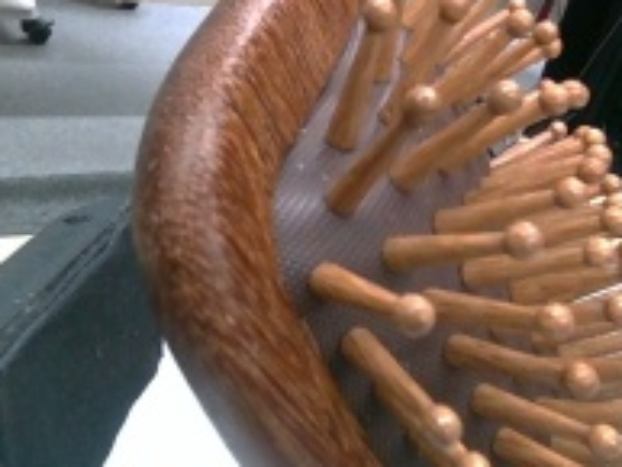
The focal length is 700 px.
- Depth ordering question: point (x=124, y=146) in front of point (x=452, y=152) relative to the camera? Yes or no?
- no
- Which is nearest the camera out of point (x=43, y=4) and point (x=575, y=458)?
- point (x=575, y=458)
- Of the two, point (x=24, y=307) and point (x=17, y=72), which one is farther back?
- point (x=17, y=72)
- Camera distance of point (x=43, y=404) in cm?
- around 6.9 cm
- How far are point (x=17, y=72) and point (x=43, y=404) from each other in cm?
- around 172.1 cm
